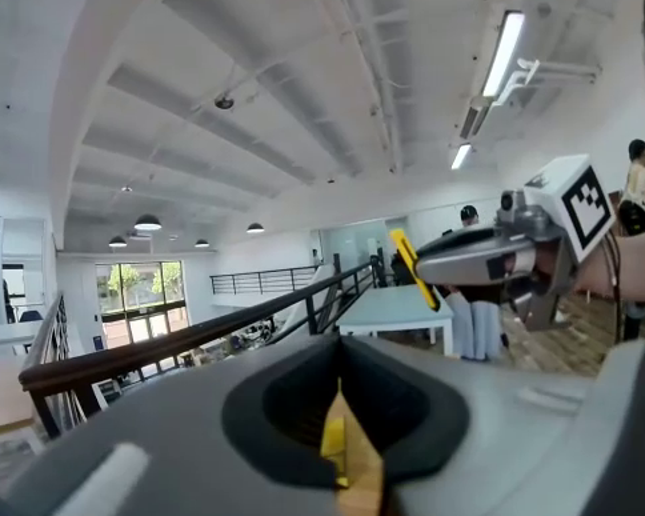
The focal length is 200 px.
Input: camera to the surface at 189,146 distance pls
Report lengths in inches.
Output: 131.9 inches
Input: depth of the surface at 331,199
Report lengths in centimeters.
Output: 606.4 centimeters
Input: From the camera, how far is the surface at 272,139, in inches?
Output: 149.5 inches
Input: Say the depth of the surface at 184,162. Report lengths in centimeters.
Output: 377.9 centimeters
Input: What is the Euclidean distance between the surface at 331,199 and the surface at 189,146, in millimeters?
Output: 4095 millimeters
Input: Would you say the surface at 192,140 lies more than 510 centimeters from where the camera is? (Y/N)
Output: N
